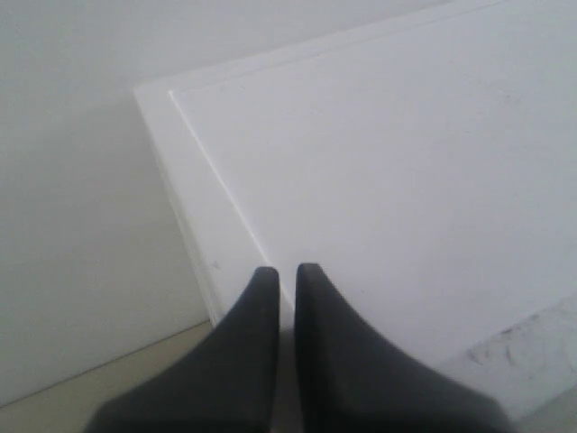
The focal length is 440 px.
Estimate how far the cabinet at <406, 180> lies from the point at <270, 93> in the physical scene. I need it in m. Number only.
0.108
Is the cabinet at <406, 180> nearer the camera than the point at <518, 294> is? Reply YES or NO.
NO
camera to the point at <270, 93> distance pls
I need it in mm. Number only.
260
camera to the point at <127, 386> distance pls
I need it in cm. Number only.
32.0
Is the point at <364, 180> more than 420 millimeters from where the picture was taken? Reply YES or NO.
NO
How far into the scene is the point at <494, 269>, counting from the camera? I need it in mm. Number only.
149
